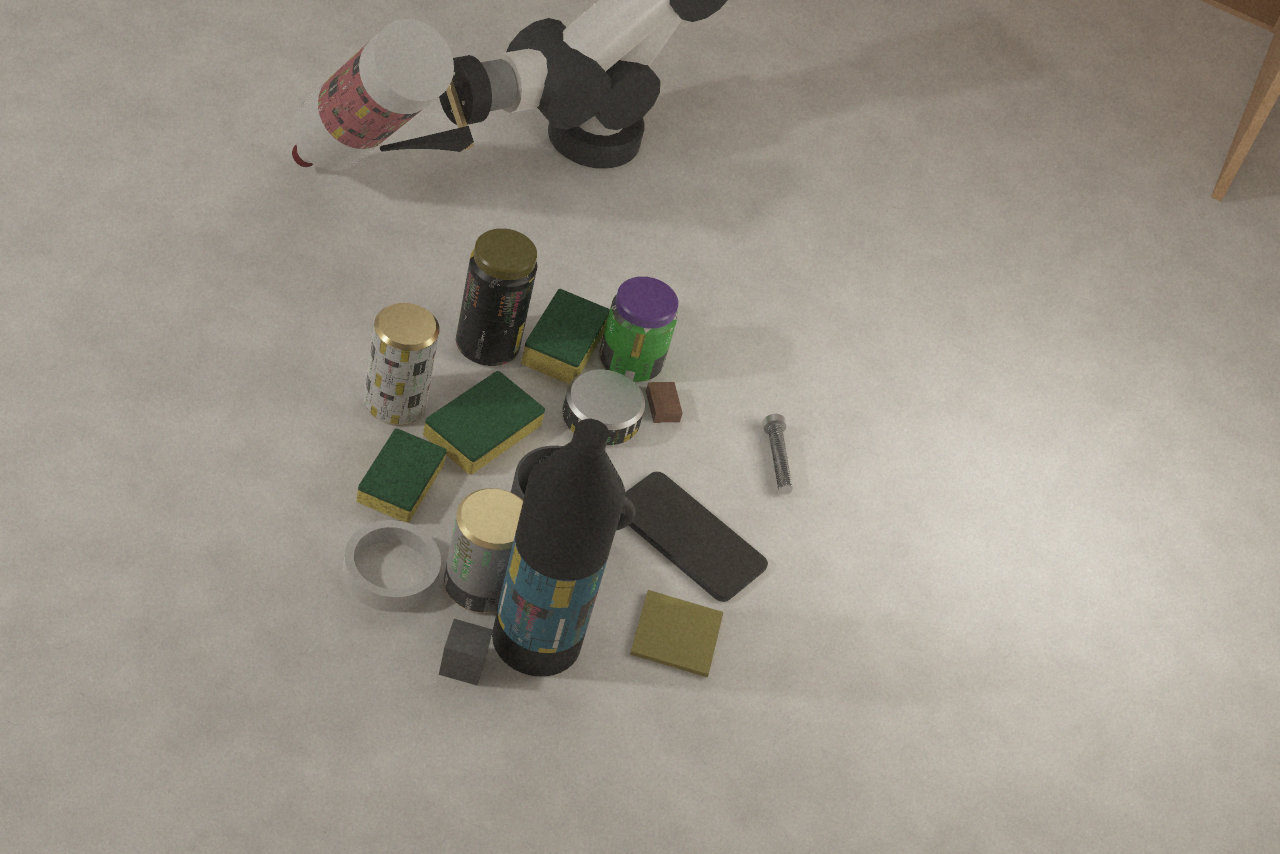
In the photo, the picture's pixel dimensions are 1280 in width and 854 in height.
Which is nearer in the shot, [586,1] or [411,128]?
[411,128]

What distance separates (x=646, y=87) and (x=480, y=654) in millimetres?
796

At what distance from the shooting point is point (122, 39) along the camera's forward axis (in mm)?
2455

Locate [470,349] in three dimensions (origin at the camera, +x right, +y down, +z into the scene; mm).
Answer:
(-182, -83, 2203)

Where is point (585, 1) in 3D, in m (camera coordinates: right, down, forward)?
(-0.071, -0.554, 2.676)

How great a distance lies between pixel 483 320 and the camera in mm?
2164

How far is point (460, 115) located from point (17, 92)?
0.525 meters

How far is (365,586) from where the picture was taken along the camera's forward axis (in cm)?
197.1

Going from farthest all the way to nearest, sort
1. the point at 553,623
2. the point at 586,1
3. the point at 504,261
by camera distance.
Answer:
the point at 586,1 > the point at 504,261 > the point at 553,623

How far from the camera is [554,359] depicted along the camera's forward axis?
2.207 metres

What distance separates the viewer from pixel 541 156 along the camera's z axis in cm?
246.1

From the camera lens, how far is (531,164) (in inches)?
96.39

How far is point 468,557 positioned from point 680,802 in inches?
11.95

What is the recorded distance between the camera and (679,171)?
8.173 ft

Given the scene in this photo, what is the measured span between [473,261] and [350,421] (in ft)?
0.688

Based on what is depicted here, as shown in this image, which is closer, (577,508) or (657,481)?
(577,508)

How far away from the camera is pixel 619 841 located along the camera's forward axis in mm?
1869
